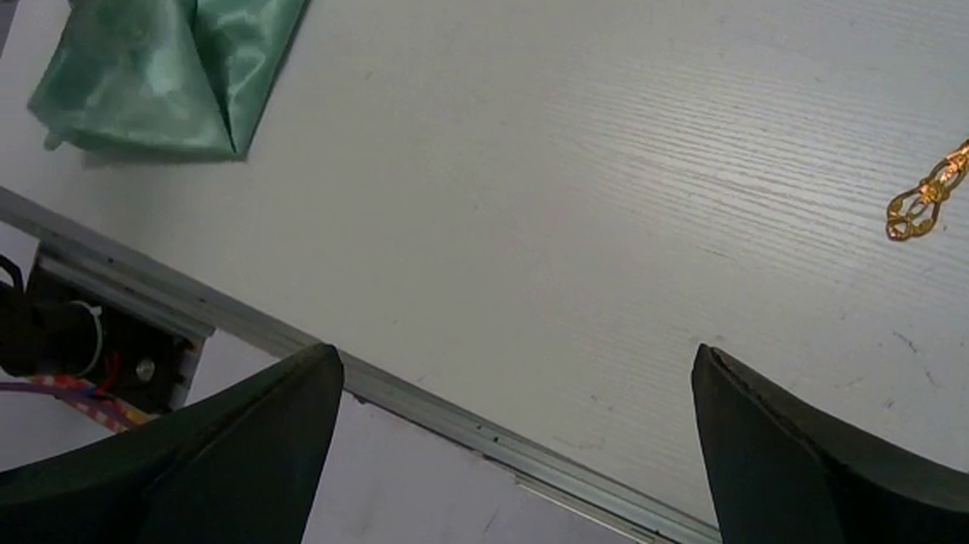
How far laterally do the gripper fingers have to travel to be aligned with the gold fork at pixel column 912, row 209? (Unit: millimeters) 213 mm right
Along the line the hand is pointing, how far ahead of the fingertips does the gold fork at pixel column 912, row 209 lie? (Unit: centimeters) 18.9 cm
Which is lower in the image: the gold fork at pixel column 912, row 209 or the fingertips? the fingertips
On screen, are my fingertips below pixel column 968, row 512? no
